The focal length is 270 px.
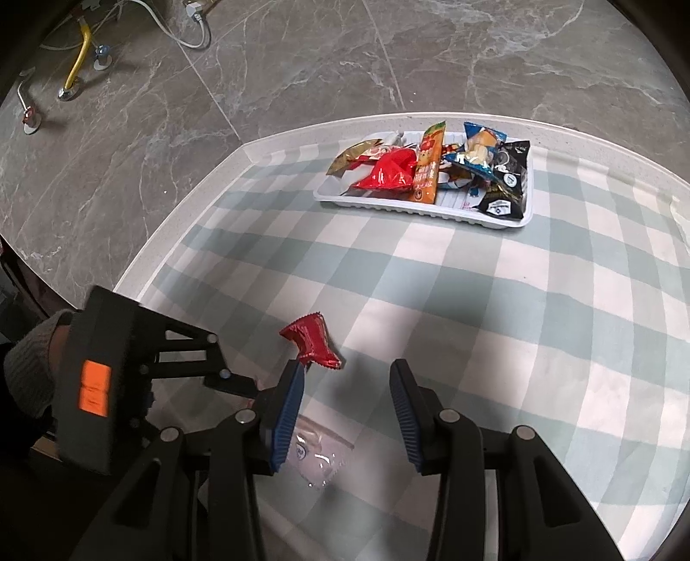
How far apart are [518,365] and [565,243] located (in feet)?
0.484

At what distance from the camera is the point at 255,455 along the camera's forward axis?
0.213 feet

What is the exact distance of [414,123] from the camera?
350 mm

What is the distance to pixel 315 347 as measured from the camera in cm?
21.5

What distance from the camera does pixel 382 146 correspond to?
12.41 inches

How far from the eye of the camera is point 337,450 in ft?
0.588

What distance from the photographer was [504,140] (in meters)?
0.243

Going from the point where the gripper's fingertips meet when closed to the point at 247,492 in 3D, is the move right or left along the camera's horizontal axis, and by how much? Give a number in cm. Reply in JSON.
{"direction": "left", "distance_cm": 2.5}

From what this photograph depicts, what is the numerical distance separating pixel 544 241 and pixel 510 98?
229 mm

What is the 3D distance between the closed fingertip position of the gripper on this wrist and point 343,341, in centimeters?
10.2

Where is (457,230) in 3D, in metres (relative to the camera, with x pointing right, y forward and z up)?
(0.117, 0.255, 0.070)

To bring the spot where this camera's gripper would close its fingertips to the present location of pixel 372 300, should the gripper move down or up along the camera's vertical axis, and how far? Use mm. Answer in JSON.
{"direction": "up", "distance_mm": 34}

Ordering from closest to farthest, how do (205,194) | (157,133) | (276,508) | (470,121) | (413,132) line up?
(276,508), (470,121), (413,132), (157,133), (205,194)

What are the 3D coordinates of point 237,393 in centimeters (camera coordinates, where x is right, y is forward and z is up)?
(-7.8, 17.0, -7.0)

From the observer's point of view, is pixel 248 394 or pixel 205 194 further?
pixel 205 194

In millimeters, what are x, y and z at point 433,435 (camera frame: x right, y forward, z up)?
(27, 71, -43)

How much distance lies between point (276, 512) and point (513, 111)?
549 millimetres

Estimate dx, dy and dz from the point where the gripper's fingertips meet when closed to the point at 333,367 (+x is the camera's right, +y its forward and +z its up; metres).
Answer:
(-0.011, 0.082, -0.021)

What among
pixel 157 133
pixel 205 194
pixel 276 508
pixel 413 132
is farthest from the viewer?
pixel 205 194

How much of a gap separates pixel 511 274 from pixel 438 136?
185 mm

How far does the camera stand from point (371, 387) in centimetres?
20.0

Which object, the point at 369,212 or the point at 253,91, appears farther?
the point at 253,91

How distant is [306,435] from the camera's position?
194mm

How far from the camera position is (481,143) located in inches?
8.42

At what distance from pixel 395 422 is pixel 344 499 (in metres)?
0.073

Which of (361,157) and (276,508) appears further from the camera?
(361,157)

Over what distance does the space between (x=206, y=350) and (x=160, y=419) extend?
193mm
